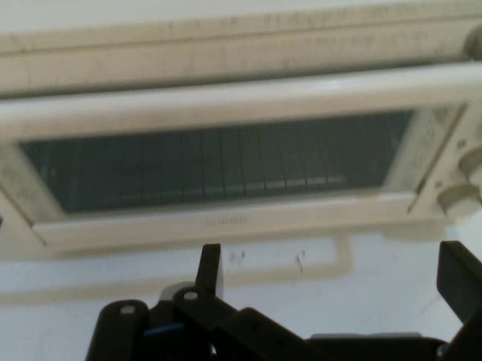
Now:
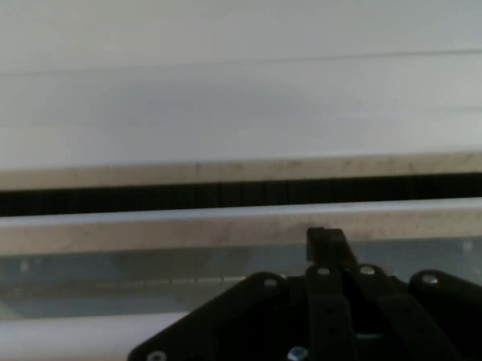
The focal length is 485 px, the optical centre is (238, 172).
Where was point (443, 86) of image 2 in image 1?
out of view
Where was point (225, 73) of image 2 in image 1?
out of view
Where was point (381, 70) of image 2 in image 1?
out of view
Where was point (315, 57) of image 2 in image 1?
out of view
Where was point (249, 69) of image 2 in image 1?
out of view
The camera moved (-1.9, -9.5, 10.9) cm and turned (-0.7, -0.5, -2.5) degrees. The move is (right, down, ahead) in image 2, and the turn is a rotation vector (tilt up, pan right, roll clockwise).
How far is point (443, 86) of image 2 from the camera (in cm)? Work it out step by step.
In image 1: out of view, so can't triangulate
Depth by eye ≈ 21.9 cm
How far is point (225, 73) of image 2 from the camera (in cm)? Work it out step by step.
In image 1: out of view, so can't triangulate
Depth by eye ≈ 22.7 cm
